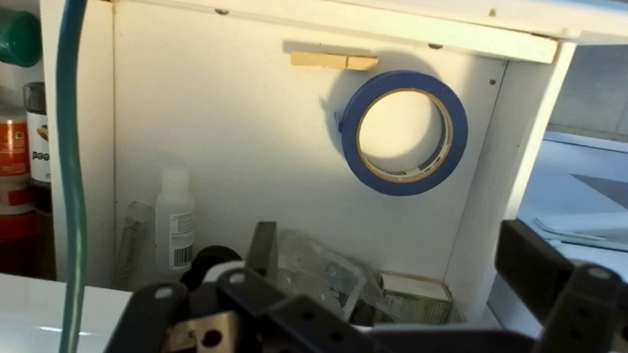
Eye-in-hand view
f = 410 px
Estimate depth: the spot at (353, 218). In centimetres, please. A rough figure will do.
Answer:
40
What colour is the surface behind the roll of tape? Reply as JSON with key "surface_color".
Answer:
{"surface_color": "white"}
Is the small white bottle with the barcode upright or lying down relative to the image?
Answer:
upright in the image
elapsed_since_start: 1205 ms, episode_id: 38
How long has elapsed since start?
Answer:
1205 ms have elapsed since start.
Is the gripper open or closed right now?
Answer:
The gripper is open, with a wide gap between its black fingers.
